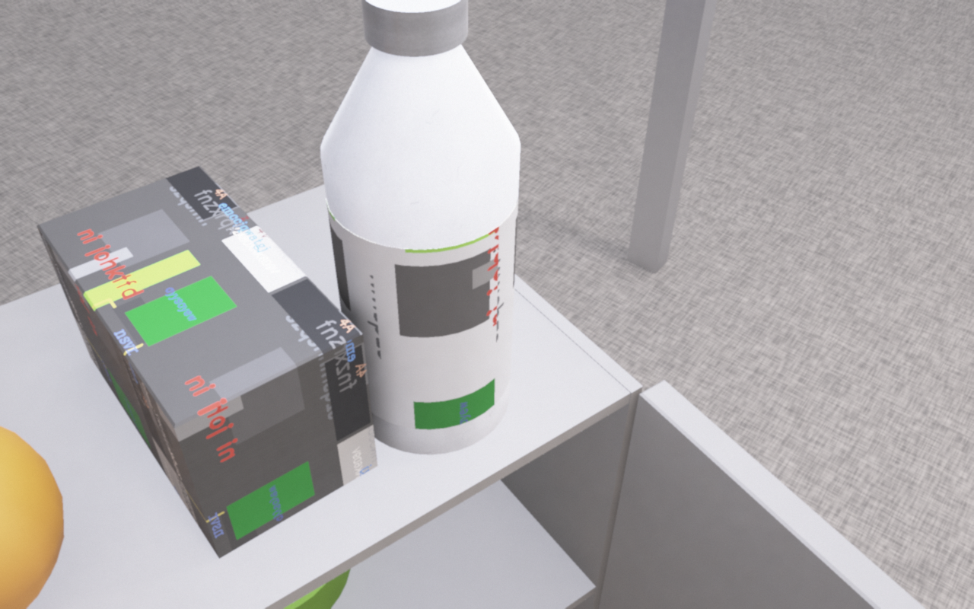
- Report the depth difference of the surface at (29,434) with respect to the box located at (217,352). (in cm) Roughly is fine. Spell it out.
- Six centimetres
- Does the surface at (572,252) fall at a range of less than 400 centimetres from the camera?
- Yes
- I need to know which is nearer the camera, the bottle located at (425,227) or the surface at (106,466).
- The bottle located at (425,227)
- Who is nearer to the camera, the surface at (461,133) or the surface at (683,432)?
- The surface at (461,133)
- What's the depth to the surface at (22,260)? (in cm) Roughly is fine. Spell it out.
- Two hundred twenty-six centimetres
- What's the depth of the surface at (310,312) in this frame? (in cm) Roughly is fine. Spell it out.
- Thirty centimetres
